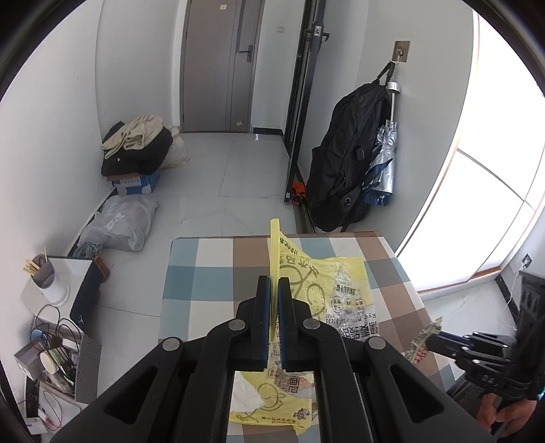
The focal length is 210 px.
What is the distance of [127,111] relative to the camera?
105.3 cm

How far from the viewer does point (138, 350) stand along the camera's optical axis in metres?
0.53

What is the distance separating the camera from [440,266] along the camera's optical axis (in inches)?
22.76

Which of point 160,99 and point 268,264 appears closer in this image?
point 268,264

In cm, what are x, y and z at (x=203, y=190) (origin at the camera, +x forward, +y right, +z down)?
(126.0, -43.0, -26.2)

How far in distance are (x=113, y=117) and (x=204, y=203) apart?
88.9cm

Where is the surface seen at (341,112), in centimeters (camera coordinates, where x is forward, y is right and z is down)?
(50.3, 19.7, -33.9)

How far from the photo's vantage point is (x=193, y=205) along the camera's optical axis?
1135 millimetres

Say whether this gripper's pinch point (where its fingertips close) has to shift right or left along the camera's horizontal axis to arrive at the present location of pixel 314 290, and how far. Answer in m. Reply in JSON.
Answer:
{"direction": "right", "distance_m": 0.031}

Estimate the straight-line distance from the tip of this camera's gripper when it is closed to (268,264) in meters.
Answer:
0.23

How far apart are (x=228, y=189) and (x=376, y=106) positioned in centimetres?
103.6

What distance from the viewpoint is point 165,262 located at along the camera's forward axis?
0.82 meters

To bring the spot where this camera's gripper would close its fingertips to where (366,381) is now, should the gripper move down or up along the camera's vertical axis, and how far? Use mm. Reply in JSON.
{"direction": "down", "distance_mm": 19}

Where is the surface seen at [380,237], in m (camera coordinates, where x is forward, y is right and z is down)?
(0.430, 0.246, 0.012)

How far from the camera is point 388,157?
0.43 metres

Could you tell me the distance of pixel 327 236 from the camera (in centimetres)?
41.2

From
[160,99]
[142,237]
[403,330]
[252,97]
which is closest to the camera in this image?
[403,330]

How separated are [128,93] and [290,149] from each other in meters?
1.51

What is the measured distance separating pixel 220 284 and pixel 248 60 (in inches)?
93.97

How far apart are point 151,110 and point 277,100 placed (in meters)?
1.37

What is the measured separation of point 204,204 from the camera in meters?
1.16

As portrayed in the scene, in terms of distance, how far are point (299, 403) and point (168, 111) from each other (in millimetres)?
2554

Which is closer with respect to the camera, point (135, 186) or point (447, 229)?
point (447, 229)

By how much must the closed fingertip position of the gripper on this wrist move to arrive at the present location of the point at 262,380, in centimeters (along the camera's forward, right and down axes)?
(5.7, -1.0, 12.7)

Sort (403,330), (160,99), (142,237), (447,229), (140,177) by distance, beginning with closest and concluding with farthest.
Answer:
(403,330) < (447,229) < (142,237) < (140,177) < (160,99)

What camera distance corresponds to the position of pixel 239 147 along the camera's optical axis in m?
1.89

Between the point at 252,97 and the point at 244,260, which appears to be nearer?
the point at 244,260
